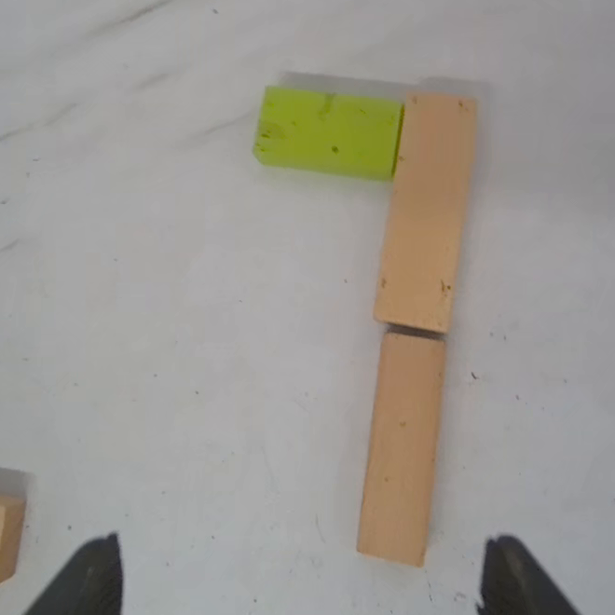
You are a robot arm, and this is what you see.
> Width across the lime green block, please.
~3.2 cm
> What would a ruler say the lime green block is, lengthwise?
~6.0 cm
